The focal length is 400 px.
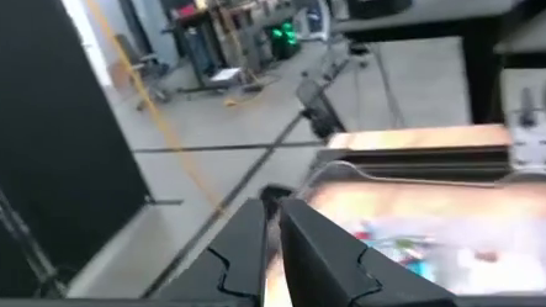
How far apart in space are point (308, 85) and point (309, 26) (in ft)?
7.310

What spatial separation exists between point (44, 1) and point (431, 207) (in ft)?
7.541

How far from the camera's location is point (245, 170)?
291.1 centimetres

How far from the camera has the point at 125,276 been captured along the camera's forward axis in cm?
215.6

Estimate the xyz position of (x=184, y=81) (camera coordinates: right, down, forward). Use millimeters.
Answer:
(-1224, -981, 5351)

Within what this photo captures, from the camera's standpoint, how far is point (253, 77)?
4.865 metres

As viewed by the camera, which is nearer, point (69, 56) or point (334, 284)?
point (334, 284)

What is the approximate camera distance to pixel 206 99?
16.104 ft

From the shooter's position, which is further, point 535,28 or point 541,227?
point 535,28

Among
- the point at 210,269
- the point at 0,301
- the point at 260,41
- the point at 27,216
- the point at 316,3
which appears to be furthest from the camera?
the point at 260,41

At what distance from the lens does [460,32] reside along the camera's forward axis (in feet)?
3.033

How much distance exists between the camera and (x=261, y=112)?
3.888 m

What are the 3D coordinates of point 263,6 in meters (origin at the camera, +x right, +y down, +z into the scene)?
(-0.132, -1.822, 4.901)

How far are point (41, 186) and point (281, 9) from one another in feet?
12.326

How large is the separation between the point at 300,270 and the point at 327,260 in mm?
17

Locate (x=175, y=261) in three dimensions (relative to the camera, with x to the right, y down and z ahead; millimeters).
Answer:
(-536, 591, 2155)

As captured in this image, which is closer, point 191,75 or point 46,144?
point 46,144

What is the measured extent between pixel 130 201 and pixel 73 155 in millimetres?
565

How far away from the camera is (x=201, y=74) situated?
5032mm

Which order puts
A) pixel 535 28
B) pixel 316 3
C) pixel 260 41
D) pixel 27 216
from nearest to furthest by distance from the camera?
pixel 535 28 < pixel 27 216 < pixel 316 3 < pixel 260 41

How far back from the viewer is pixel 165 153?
144.39 inches

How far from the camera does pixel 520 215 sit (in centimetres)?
52.1

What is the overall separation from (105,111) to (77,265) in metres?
0.955
